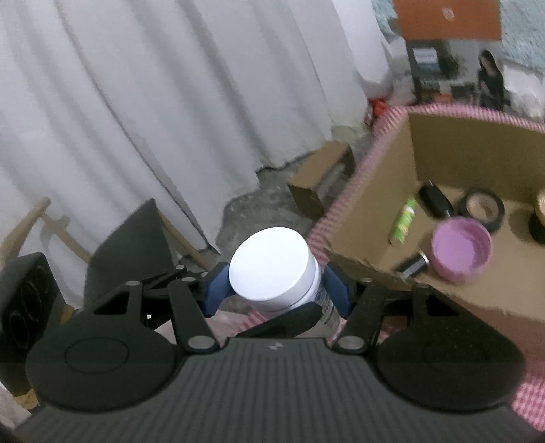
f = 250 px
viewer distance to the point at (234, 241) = 52.3 inches.
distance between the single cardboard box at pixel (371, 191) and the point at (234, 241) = 45.4 inches.
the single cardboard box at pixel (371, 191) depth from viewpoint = 9.3 inches.
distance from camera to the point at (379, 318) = 2.7 inches.
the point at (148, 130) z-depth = 34.8 inches.
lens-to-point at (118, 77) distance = 29.4 inches.
